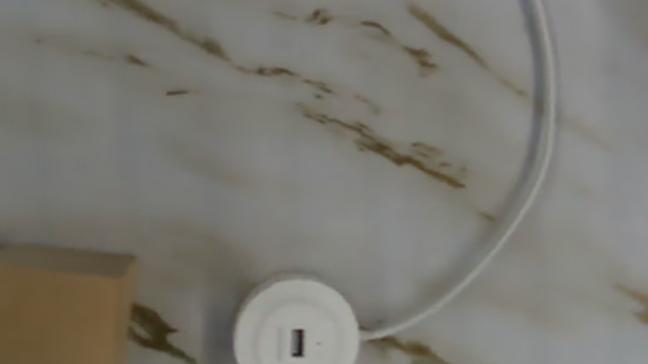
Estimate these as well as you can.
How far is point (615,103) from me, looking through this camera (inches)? 14.5
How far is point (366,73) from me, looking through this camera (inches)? 13.8
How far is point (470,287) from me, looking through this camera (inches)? 14.3
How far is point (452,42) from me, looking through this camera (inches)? 13.9
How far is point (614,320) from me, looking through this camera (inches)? 14.8
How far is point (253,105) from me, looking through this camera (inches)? 13.5
